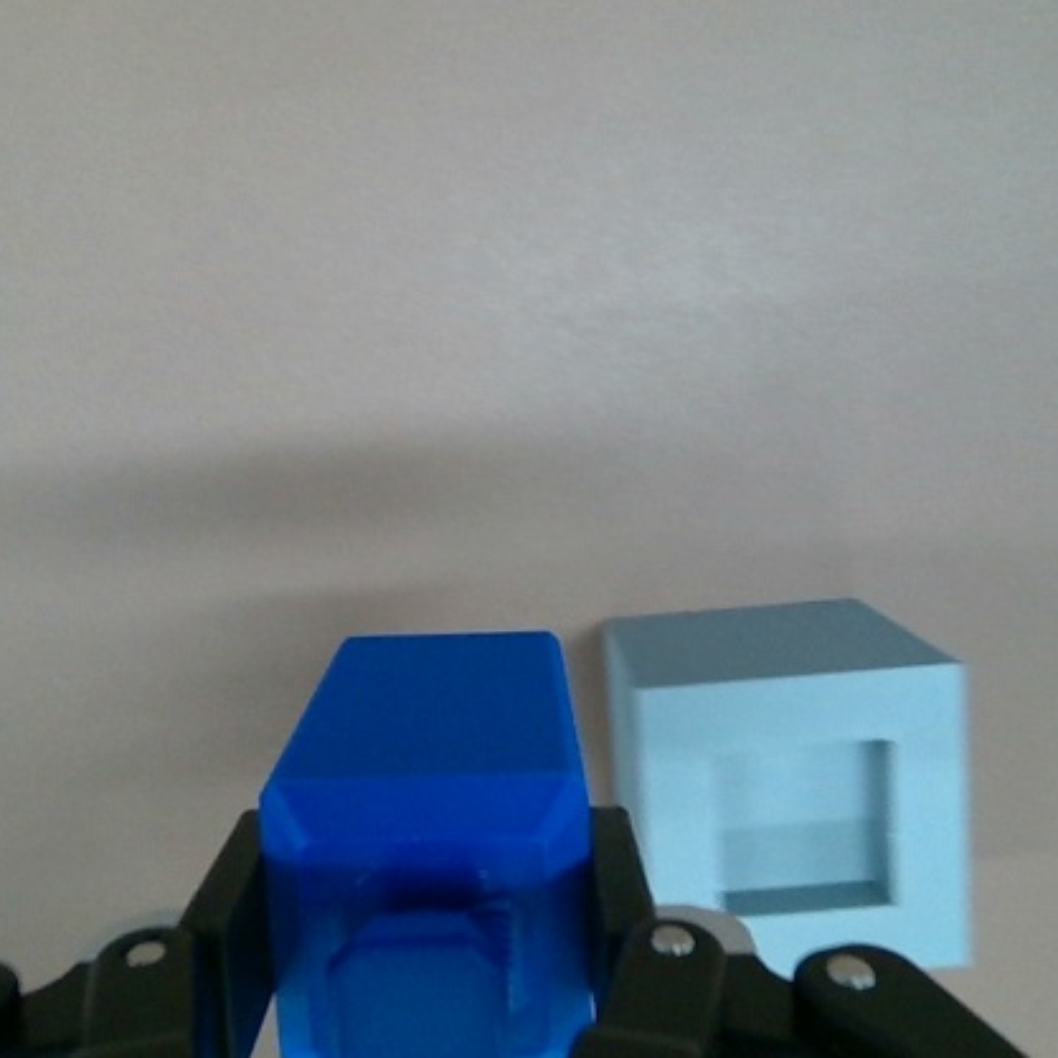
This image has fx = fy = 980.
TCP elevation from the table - 19cm
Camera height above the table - 34cm
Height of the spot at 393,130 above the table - 0cm
